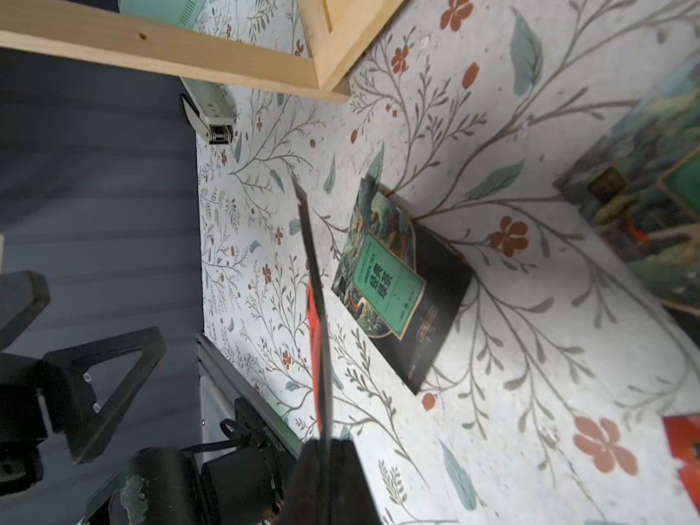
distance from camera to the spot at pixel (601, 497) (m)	0.133
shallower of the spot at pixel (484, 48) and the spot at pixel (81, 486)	spot at pixel (484, 48)
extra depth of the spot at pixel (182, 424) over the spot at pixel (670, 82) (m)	0.494
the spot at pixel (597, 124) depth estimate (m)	0.123
